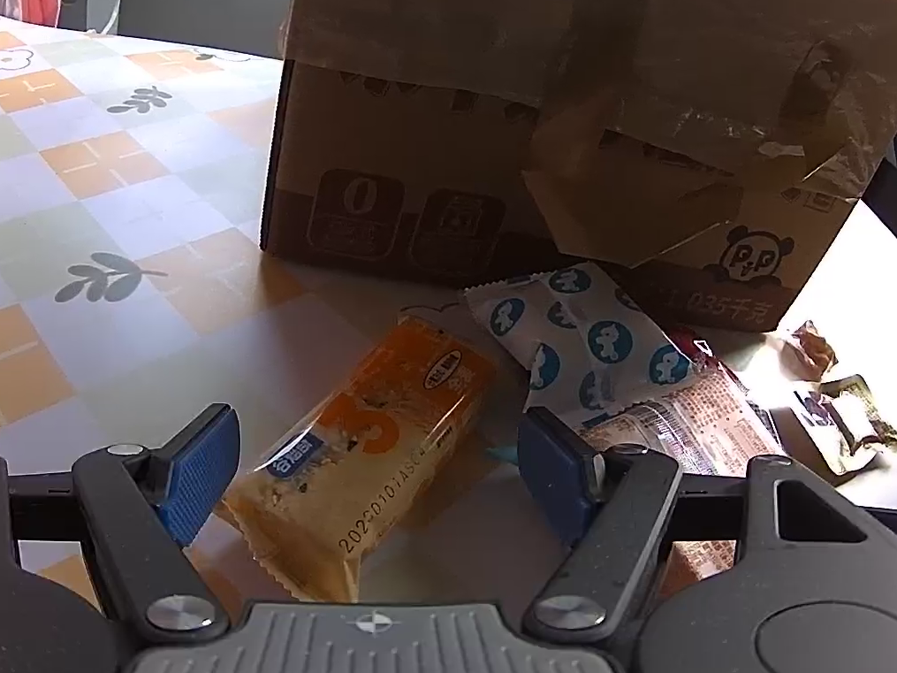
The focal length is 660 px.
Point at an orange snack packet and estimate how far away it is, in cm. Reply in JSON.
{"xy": [323, 499], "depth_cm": 17.5}
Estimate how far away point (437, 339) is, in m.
0.23
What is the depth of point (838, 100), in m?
0.24
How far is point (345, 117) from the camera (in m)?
0.25
